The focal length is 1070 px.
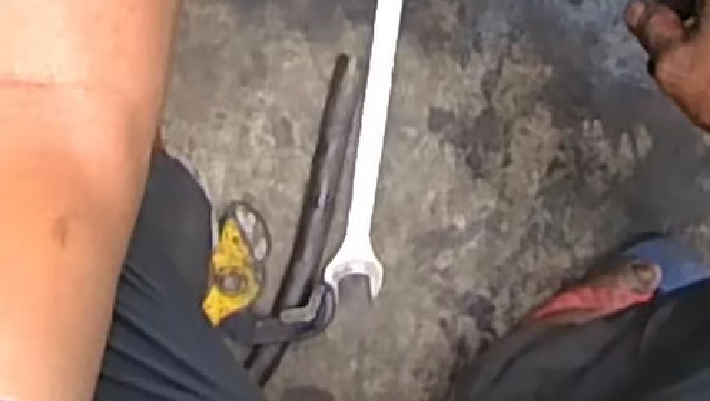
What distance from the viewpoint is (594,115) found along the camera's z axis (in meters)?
0.820

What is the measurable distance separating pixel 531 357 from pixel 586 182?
0.181 meters

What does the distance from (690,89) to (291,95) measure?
0.349 m

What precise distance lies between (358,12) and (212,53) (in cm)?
11.2

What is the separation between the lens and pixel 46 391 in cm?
26.0

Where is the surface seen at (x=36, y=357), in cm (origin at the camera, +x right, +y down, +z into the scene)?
(-7.5, 3.7, 25.9)

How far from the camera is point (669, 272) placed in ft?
2.686

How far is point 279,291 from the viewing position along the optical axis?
2.620ft

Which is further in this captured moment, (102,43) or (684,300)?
(684,300)

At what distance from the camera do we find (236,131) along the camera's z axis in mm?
789

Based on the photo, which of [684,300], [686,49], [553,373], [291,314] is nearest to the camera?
[686,49]

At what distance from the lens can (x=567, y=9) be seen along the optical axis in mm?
806

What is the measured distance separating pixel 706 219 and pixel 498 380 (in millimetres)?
250

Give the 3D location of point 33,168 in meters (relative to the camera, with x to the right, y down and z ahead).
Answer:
(-0.085, -0.009, 0.286)

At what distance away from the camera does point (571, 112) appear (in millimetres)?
819

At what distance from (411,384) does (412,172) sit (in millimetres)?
162

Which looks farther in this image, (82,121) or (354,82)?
(354,82)

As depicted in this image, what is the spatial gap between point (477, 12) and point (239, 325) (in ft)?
0.953

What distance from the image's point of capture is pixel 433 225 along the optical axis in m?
0.818

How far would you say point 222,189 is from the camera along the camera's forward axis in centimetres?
79.2

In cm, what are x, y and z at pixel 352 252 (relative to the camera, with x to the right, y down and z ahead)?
(-0.1, 3.9, 80.8)

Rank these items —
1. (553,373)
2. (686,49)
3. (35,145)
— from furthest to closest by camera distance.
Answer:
1. (553,373)
2. (686,49)
3. (35,145)

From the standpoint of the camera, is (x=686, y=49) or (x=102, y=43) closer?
(x=102, y=43)
